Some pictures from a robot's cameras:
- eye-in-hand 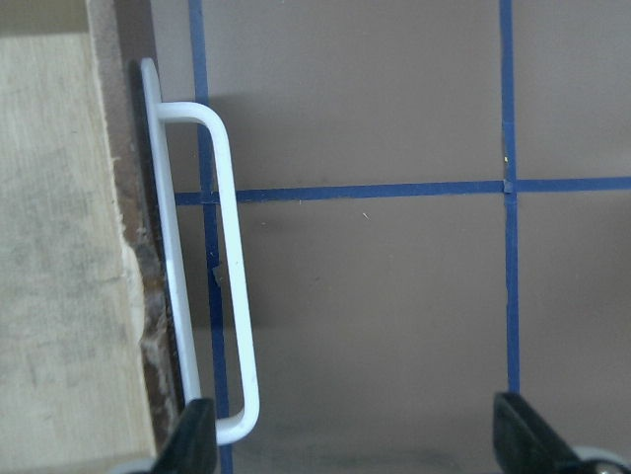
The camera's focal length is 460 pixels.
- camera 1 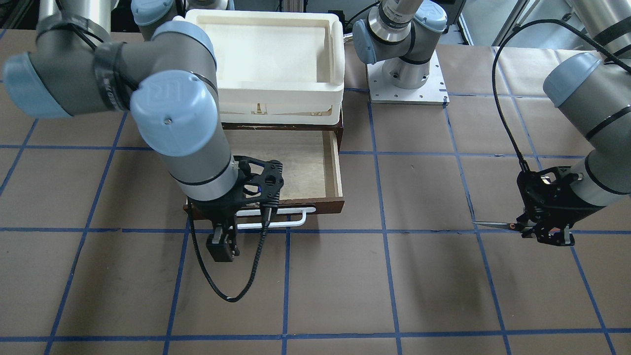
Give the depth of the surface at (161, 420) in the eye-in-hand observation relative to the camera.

18.8 centimetres.

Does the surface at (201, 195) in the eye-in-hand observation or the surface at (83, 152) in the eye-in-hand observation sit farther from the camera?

The surface at (201, 195) in the eye-in-hand observation.

